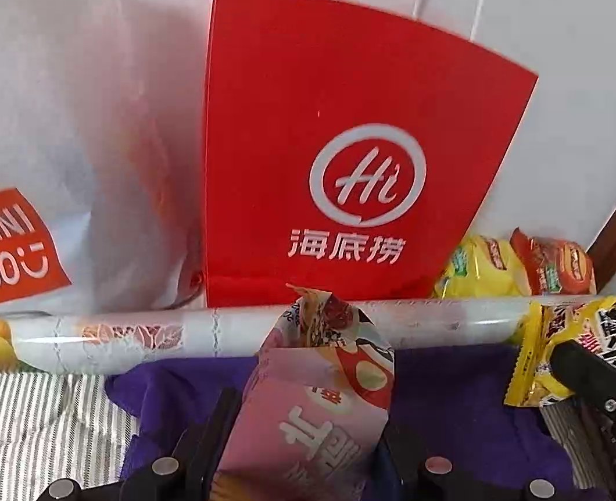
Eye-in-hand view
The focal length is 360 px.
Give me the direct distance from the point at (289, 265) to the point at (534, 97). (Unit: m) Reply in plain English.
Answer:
Measured in 3D, the distance from the point at (289, 265) to the point at (534, 97) is 0.346 m.
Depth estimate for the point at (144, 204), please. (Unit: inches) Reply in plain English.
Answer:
In camera coordinates, the point at (144, 204) has a depth of 9.3 in.
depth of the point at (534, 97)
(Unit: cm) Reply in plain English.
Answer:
The distance between the lens and the point at (534, 97) is 33.1 cm.
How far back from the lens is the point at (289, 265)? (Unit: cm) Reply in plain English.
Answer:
Along the camera's viewing axis, the point at (289, 265) is 29.1 cm out.
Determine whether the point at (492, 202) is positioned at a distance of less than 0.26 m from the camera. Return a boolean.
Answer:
False
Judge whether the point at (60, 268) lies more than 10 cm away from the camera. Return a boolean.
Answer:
True
